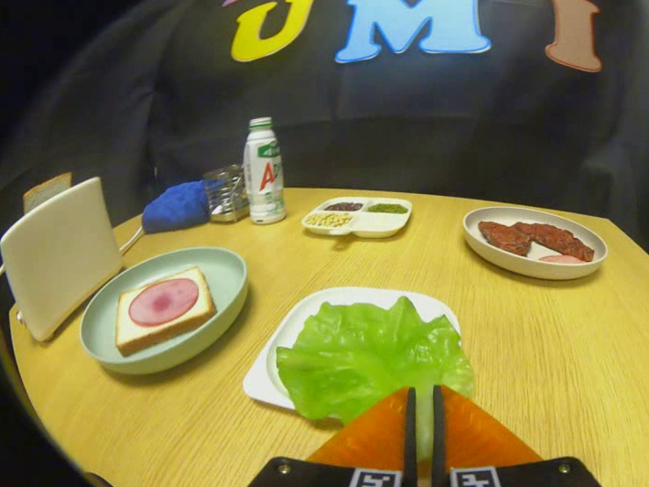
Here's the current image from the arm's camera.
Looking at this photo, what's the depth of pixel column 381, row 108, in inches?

27.7 inches.

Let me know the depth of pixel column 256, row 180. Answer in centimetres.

54.0 centimetres.

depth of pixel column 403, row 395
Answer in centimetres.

12.5 centimetres.

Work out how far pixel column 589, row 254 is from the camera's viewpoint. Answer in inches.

11.2 inches.

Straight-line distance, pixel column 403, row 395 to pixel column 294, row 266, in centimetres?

28.6 centimetres.

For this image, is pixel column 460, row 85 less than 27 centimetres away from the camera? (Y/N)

N.

